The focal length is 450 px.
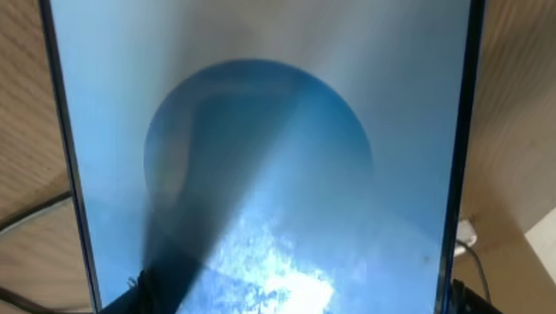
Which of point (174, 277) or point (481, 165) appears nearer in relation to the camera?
point (174, 277)

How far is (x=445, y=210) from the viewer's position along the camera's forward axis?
0.276ft

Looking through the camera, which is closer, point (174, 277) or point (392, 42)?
point (392, 42)

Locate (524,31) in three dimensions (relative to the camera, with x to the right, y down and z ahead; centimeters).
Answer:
(11.9, -6.1, 21.0)

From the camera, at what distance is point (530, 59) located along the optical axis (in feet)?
0.778

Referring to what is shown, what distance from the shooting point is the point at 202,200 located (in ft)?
0.293

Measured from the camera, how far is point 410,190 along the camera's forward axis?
83mm

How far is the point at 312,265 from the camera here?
9.1cm

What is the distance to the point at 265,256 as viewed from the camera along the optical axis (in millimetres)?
92

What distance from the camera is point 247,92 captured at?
81mm

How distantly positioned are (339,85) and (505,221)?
727 mm

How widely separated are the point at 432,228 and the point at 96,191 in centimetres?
6.6

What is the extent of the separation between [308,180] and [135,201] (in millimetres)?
35

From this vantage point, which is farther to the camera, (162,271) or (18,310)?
(18,310)

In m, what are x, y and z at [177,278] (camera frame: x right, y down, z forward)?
(-0.021, 0.025, 0.096)

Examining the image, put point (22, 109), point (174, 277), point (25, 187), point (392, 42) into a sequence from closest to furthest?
point (392, 42)
point (174, 277)
point (22, 109)
point (25, 187)

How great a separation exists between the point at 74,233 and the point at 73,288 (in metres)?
0.086

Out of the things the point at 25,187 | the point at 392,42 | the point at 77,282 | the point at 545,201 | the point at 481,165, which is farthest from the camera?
the point at 545,201

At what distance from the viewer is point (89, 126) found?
0.087 meters

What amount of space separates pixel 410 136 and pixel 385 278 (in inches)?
1.18

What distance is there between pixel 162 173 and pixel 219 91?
0.80 inches

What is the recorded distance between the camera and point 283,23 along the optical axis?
0.075 metres

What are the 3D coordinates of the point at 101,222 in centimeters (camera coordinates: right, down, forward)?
(-3.6, 1.3, 9.4)
